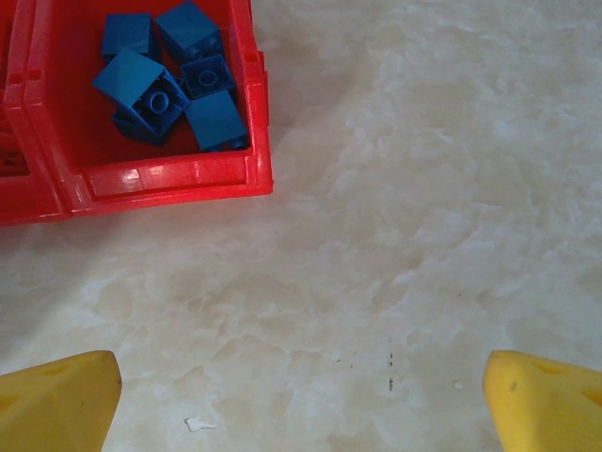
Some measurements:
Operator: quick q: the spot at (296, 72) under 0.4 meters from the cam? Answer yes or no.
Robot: yes
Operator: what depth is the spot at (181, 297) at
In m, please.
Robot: approximately 0.231 meters
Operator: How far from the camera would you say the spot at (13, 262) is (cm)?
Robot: approximately 23.4 centimeters
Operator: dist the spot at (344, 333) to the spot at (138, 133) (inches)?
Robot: approximately 7.5 inches
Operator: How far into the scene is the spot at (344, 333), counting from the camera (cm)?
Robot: approximately 22.8 centimeters
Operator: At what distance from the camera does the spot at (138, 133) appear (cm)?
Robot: approximately 25.2 centimeters
